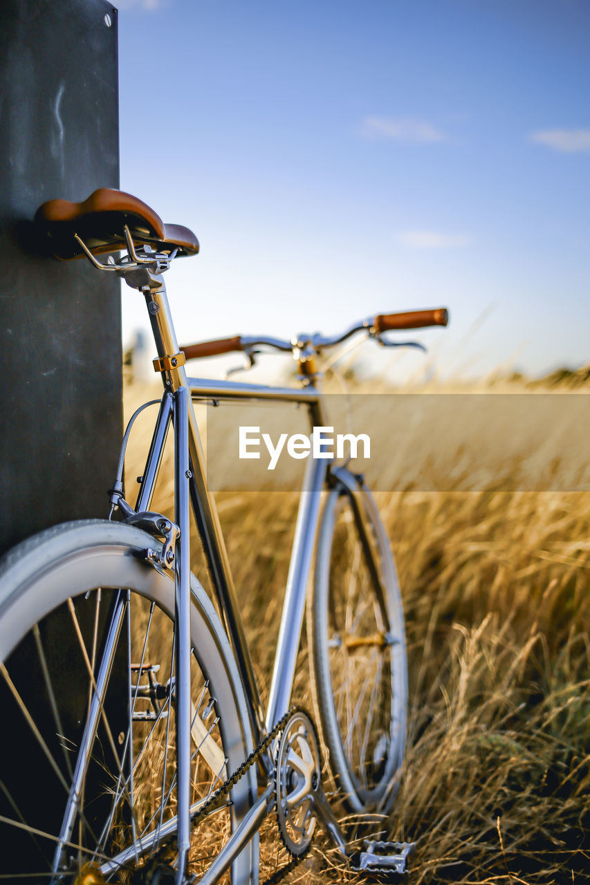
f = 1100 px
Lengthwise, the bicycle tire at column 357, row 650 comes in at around sixty-six centimetres.
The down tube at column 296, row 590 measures three centimetres across.
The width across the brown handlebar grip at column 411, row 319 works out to three centimetres.
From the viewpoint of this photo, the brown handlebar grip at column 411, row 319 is one hundred eighty-nine centimetres away.
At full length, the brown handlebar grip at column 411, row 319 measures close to thirteen centimetres.
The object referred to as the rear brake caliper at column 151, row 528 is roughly twelve centimetres long.
